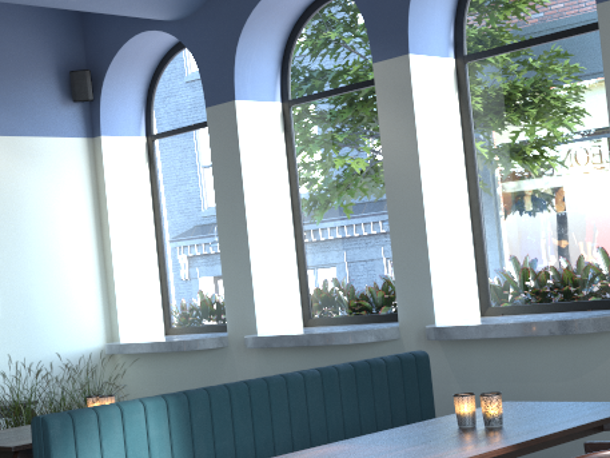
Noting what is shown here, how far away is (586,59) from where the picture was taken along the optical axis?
23.4 feet

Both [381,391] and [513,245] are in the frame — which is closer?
[381,391]

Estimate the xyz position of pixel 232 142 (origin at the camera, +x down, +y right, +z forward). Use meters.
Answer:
(-0.62, -0.52, 8.52)

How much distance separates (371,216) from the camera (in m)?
8.31

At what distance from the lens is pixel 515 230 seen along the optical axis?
295 inches

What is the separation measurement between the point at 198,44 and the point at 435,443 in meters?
5.36

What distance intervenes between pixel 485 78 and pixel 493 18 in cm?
38

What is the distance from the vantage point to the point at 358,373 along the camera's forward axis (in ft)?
17.5

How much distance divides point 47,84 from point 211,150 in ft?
5.41

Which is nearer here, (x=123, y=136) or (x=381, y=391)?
(x=381, y=391)

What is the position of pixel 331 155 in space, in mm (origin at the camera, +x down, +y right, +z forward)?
(-526, 190, 8544)

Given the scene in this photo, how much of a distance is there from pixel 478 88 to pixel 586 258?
1314 millimetres

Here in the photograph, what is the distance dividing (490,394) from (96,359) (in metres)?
5.77

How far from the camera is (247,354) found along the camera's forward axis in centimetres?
850

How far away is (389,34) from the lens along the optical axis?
7508 millimetres

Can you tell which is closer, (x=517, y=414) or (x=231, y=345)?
(x=517, y=414)

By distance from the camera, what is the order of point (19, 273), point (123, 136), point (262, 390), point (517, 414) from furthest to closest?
point (123, 136), point (19, 273), point (262, 390), point (517, 414)

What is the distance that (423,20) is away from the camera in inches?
296

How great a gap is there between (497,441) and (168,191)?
625 centimetres

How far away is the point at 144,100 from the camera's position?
992cm

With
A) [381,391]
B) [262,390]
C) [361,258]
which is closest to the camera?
[262,390]

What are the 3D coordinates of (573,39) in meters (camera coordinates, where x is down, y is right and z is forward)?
(-1.13, 1.60, 7.18)

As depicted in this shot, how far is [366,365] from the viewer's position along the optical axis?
5.40m
